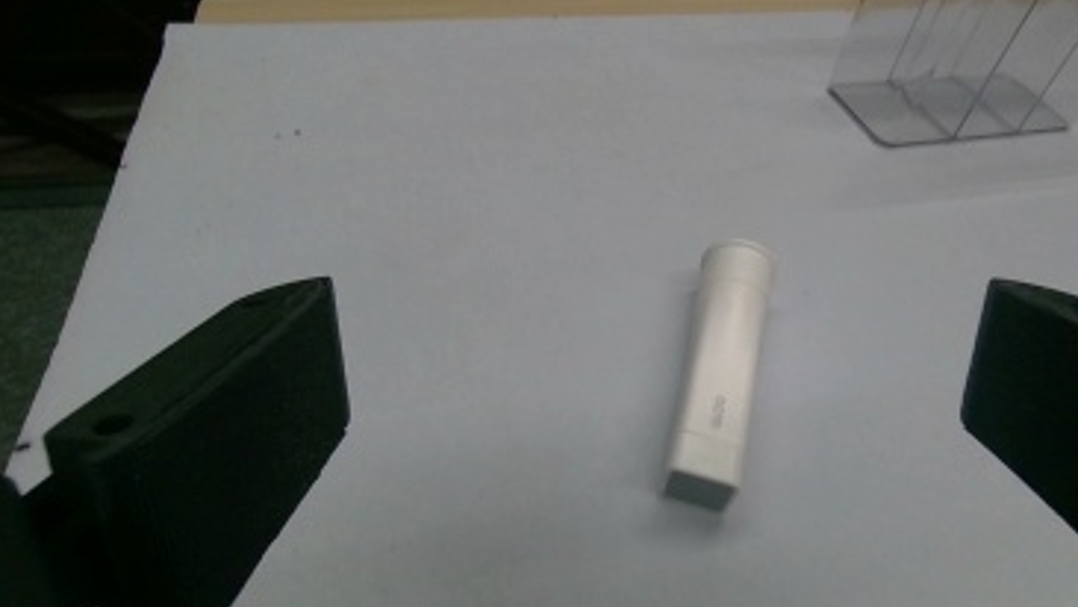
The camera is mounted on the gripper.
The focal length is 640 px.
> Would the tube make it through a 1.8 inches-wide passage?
Yes
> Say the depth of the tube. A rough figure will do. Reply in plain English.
Maybe 7 inches.
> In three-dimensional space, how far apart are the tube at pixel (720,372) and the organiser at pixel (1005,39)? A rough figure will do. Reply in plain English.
Around 9 inches.
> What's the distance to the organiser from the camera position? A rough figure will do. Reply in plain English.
The organiser sits about 11 inches away.
